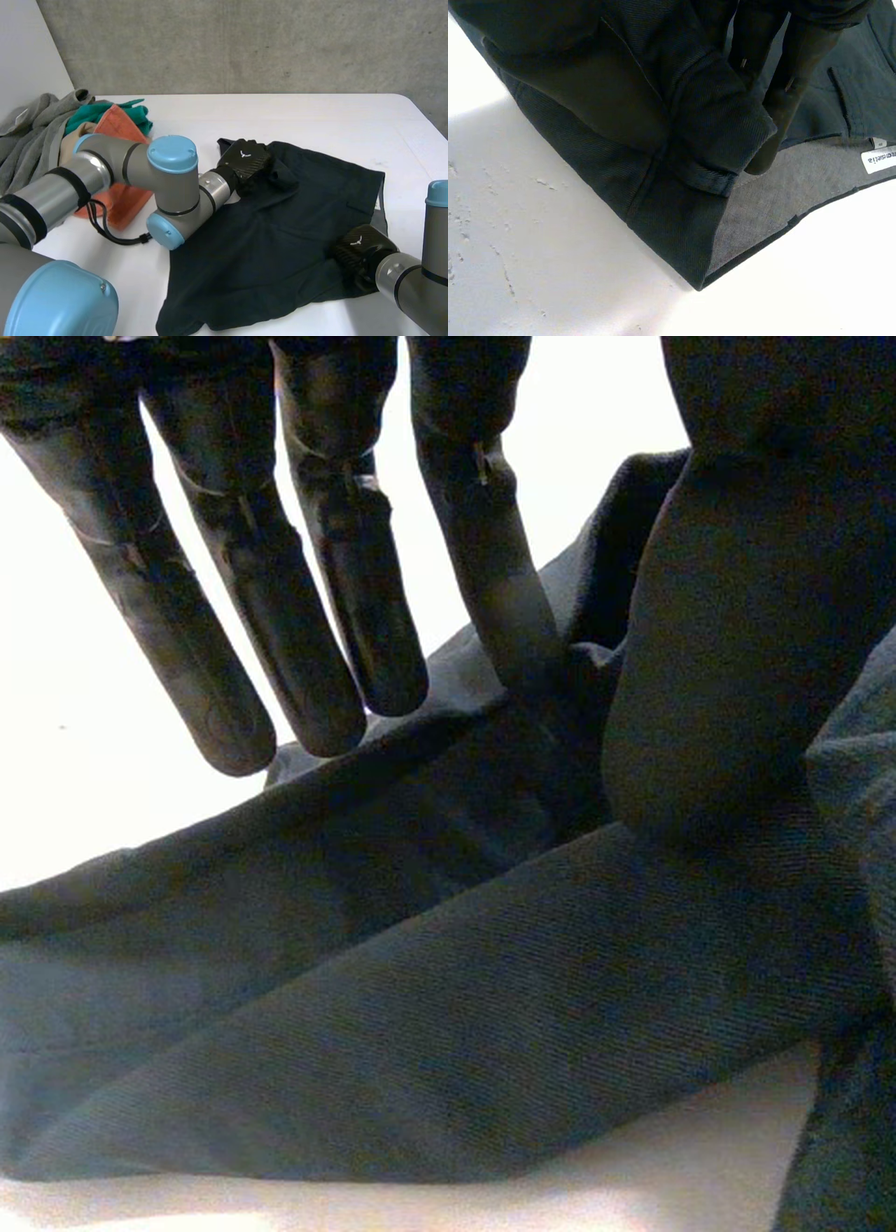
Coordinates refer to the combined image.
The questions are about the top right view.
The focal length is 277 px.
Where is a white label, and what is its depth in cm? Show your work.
Location: (876, 160)
Edge pixels: (877, 149), (882, 169)
Apparent size = √((882 − 877)² + (169 − 149)²) = 21 px
Real size ≈ 1.7 cm
Depth = focal length × real size ÷ apparent size = 277 × 1.7 ÷ 21 = 22.4 cm
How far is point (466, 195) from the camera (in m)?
0.10
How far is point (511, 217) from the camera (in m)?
0.10
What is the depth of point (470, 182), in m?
0.10
